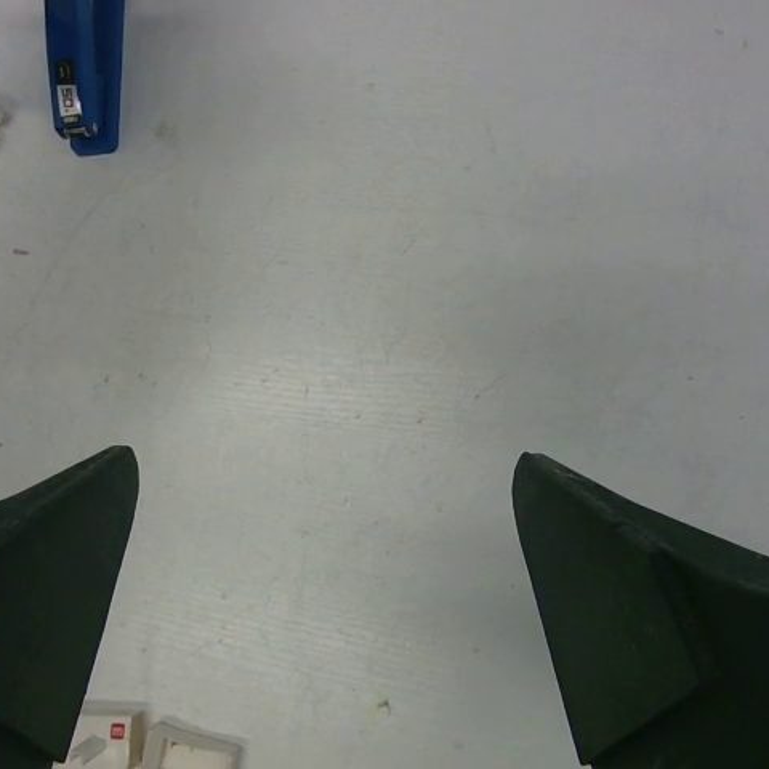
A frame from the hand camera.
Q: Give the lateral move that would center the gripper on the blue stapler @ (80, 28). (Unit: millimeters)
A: Left: 160 mm.
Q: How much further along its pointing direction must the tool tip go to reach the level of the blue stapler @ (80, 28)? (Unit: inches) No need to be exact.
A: 14 in.
